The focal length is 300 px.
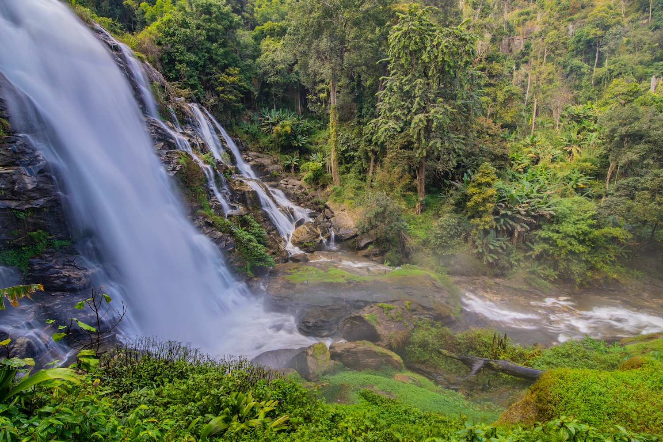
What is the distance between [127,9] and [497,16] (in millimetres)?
44393

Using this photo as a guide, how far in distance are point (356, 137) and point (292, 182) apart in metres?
5.35

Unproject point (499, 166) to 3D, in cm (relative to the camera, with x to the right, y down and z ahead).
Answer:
(1005, -326, 1792)

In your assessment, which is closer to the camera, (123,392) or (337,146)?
(123,392)

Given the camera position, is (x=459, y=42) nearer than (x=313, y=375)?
No

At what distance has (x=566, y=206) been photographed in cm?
1341

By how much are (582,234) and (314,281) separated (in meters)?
11.7

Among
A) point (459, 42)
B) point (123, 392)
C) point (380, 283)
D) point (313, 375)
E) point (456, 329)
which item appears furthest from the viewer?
point (459, 42)

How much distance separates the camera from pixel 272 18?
30484mm

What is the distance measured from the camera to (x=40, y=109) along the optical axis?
9320mm

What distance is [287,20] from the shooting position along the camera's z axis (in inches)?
787

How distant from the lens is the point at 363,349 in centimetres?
782

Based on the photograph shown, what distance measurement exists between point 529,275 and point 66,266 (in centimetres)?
1704

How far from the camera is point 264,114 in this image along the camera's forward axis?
2414 centimetres

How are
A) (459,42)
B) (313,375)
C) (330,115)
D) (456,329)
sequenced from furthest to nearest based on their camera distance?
(330,115)
(459,42)
(456,329)
(313,375)

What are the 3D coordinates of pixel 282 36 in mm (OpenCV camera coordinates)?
(-4578, -17143, 27875)

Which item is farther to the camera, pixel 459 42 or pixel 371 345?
pixel 459 42

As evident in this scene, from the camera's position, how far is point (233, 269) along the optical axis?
12.0 meters

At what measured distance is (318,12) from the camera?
17453 millimetres

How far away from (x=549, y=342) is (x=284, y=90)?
2655 cm

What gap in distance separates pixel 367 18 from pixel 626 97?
19714 millimetres

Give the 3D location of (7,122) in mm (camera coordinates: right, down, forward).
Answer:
(-9053, -2750, 8391)

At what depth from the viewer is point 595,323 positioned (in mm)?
10812
